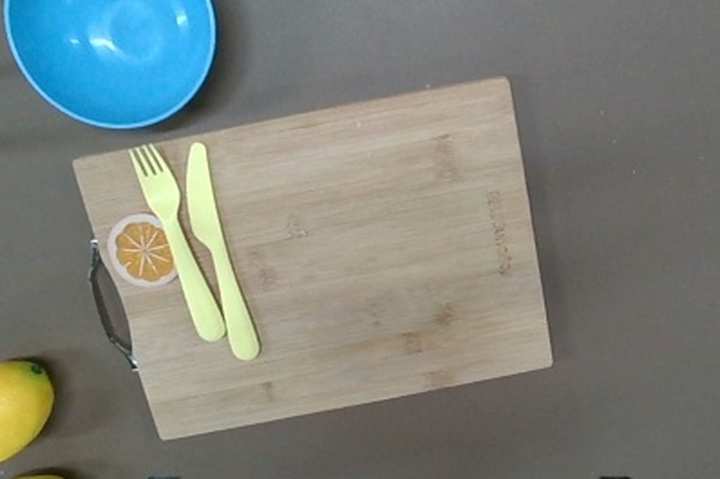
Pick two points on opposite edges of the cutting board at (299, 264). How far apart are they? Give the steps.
Actual size ~ 32.2 cm
Opposite edges: (121, 298), (530, 222)
Size in pixels = sqrt((530 - 121)**2 + (298 - 222)**2) = 416 px
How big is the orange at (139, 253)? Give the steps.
Actual size ~ 5.5 cm
Opposite edges: (129, 215), (147, 285)
Size in pixels = sqrt((147 - 129)**2 + (285 - 215)**2) = 72 px
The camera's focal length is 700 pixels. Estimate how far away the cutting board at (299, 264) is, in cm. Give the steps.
Distance = focal length * actual size / size in pixels = 700 * 32.2 / 416 = 54.2 cm
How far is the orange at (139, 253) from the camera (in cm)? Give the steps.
Distance = focal length * actual size / size in pixels = 700 * 5.5 / 72 = 53.5 cm
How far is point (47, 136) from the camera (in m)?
0.520
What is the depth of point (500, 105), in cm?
52.2
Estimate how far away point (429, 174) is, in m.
0.531
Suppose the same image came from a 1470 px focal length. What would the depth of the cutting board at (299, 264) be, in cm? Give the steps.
Distance = focal length * actual size / size in pixels = 1470 * 32.2 / 416 = 113.8 cm
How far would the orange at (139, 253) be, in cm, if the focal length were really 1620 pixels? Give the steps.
Distance = focal length * actual size / size in pixels = 1620 * 5.5 / 72 = 123.8 cm
